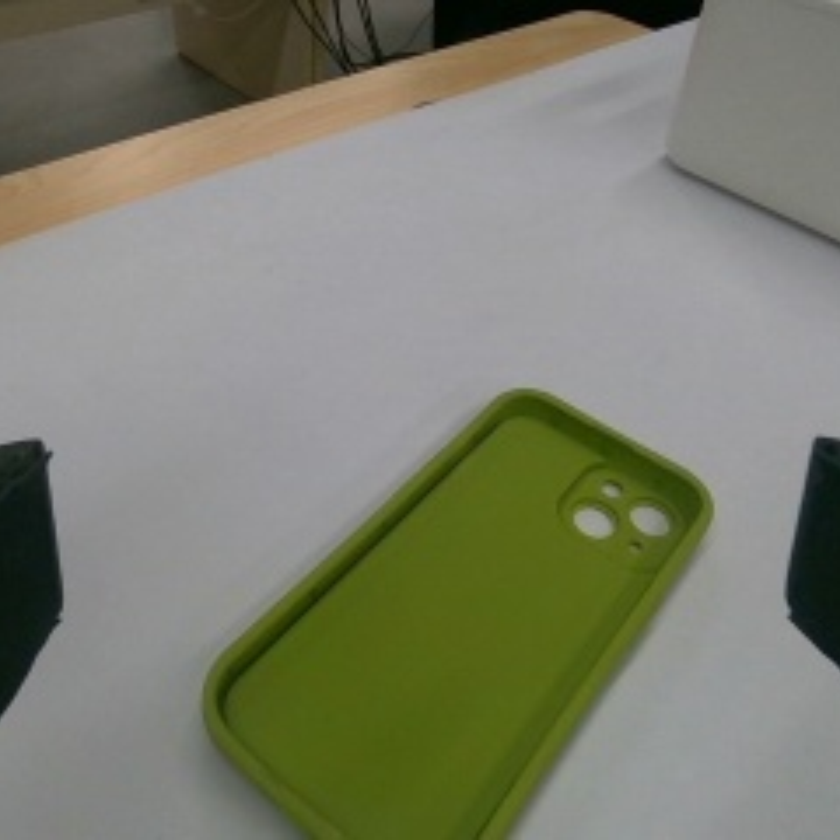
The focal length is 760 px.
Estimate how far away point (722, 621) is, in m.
0.215
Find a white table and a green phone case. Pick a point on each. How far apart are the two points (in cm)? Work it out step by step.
White table: pixel (180, 316), depth ≈ 30.0 cm
Green phone case: pixel (460, 624), depth ≈ 20.8 cm
Offset in the image plane ≈ 13.7 cm
Depth offset = 30.0 − 20.8 = 9.2 cm
Distance = √(offset in the image plane² + depth offset²) = √(13.7² + 9.2²) = 16.5 cm
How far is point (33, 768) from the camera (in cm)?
18.1
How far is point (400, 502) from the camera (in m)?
0.226
